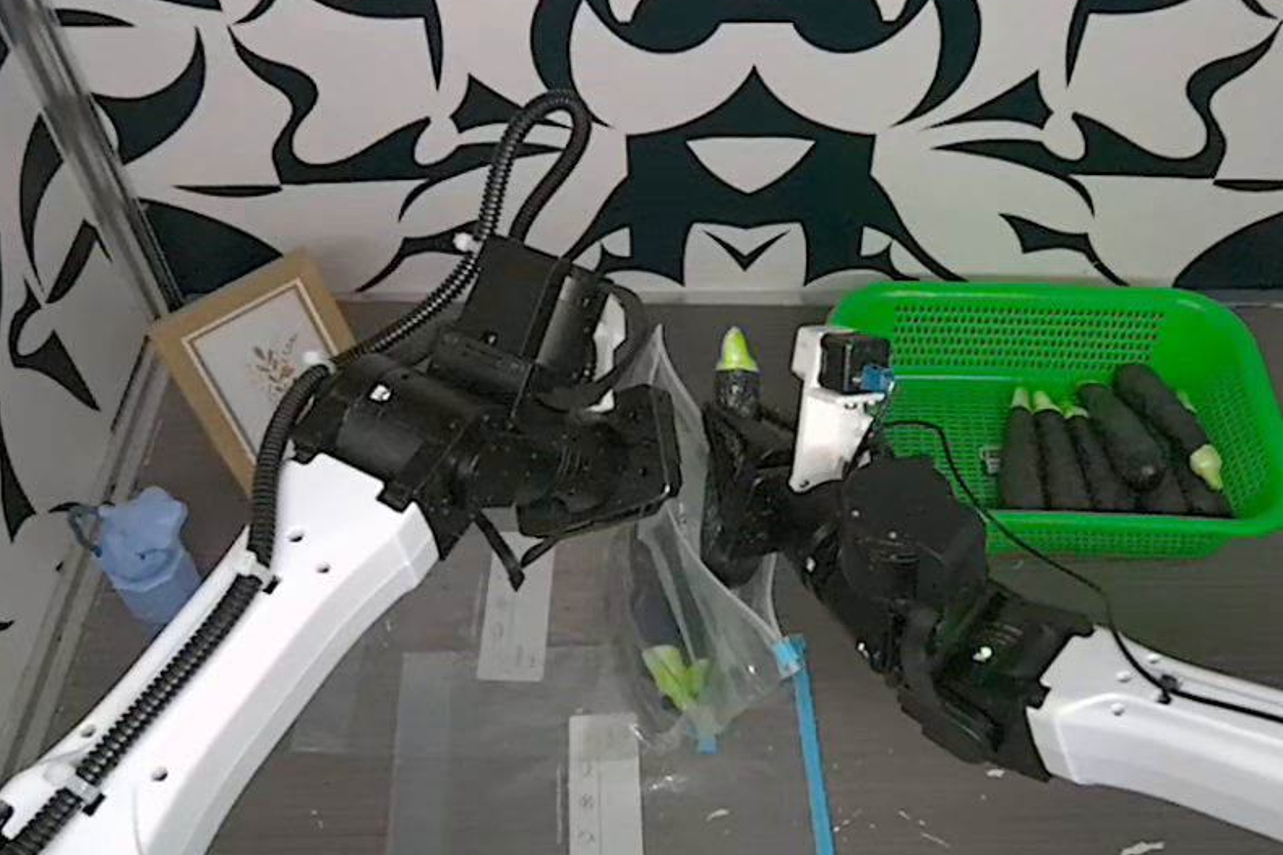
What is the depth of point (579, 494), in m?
0.642
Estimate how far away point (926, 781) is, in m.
0.921
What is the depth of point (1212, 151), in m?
1.147
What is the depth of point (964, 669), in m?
0.619
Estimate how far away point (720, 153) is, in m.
1.142
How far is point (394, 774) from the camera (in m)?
0.918
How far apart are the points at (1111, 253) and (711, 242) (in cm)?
40.4
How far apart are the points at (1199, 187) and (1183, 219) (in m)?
0.036
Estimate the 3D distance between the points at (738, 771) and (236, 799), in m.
0.519
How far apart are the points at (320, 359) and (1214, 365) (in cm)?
83.9
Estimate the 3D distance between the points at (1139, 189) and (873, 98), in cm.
28.4
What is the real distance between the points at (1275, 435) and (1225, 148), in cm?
29.7
